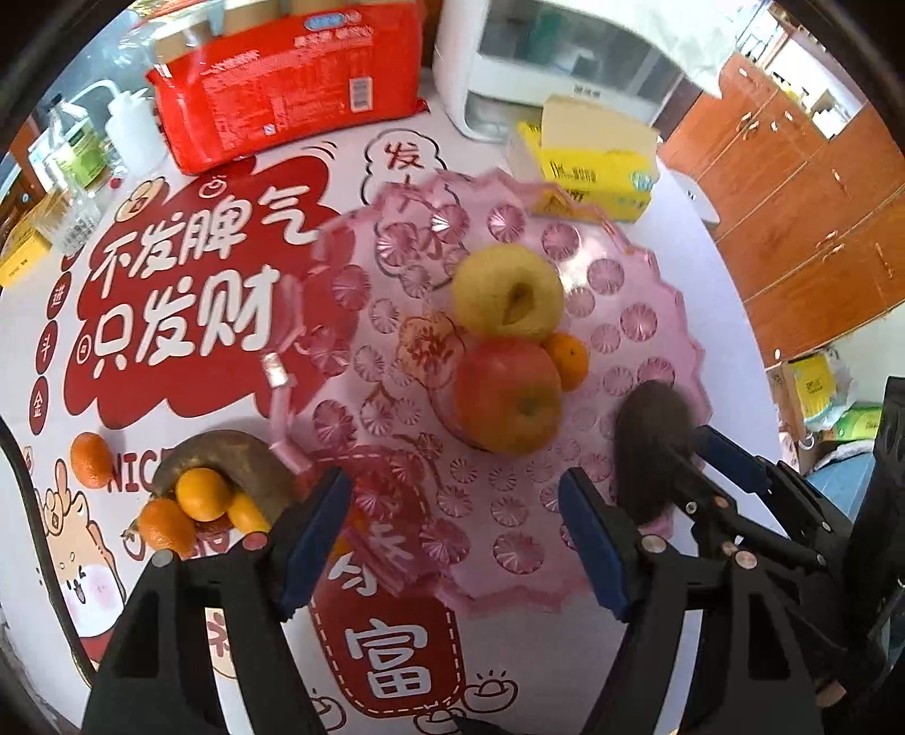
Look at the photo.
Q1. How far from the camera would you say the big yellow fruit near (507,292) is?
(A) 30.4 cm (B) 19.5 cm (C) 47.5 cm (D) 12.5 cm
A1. B

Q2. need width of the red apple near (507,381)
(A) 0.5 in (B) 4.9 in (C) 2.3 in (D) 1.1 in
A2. C

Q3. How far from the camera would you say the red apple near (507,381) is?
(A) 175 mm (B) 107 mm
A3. A

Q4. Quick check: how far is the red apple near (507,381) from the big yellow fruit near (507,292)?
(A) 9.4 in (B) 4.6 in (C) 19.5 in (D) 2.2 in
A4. D

